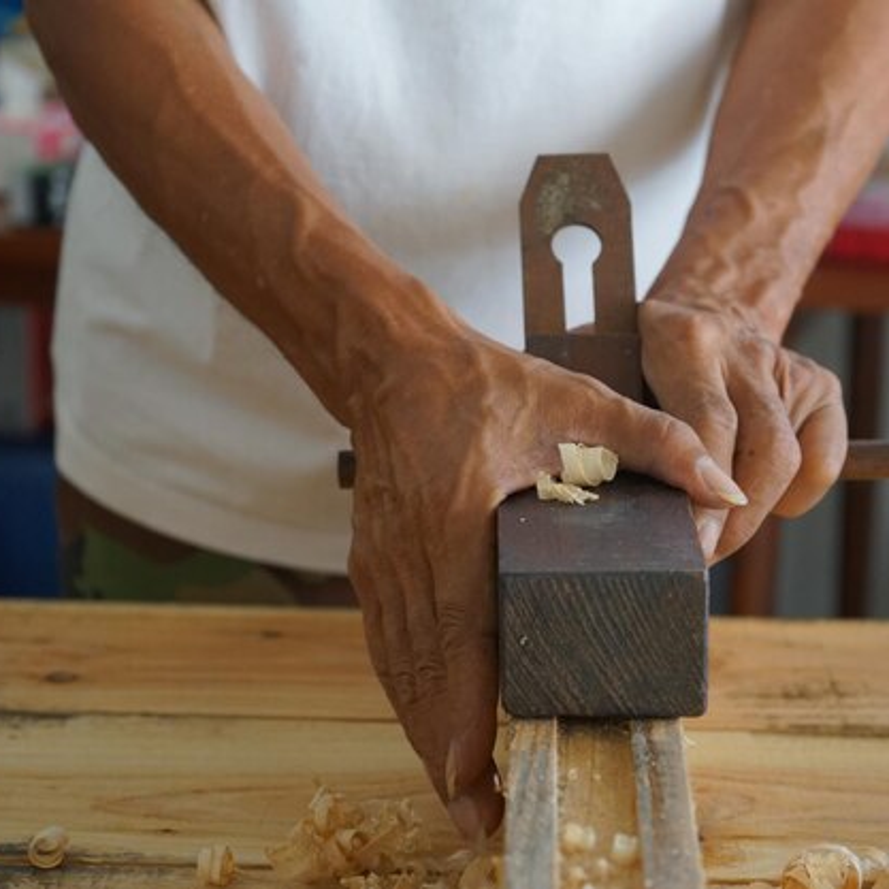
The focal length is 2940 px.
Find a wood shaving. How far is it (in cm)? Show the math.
Pixel: (578, 474)
Endpoints: (538, 497), (612, 453)
Size in the image = √((612 - 538)² + (497 - 453)²) = 86 px
Real size ≈ 2.9 cm
Depth = focal length × real size / size in the image = 2940 × 2.9 / 86 = 99.1 cm
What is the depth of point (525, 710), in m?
0.94
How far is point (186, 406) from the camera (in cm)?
127.4
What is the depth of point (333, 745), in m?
1.08
